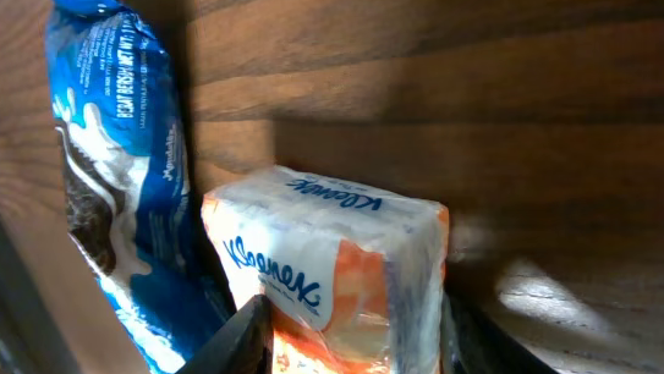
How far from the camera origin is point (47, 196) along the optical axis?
27.0 centimetres

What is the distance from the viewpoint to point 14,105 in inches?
9.38

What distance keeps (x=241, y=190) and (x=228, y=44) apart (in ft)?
0.129

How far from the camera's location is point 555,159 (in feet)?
0.217

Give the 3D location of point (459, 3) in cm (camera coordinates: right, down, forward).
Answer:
(2.2, -3.1, 6.6)

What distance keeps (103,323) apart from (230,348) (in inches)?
12.02

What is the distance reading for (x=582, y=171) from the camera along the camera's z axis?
64 mm

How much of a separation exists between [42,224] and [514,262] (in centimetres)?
34.7

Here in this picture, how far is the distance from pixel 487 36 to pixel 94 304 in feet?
1.114

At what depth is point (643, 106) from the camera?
0.183 ft

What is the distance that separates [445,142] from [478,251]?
0.080ft

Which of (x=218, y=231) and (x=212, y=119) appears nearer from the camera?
(x=218, y=231)

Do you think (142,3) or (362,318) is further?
(142,3)

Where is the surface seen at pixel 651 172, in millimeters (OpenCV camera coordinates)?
(49, -2, 58)

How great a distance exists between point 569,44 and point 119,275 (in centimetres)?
12.8

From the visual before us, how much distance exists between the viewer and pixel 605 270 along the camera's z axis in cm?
6.8

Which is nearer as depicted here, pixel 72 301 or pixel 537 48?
pixel 537 48

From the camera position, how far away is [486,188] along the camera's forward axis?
7.6cm

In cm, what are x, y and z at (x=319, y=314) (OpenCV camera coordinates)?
(-0.2, 2.5, 8.0)

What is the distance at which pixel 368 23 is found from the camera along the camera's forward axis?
78mm

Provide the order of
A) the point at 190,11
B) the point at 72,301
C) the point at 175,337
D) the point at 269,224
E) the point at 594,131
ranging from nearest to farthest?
the point at 594,131 < the point at 269,224 < the point at 190,11 < the point at 175,337 < the point at 72,301

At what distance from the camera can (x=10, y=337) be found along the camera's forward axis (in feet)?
1.373

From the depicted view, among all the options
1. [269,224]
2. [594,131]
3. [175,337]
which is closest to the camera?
[594,131]
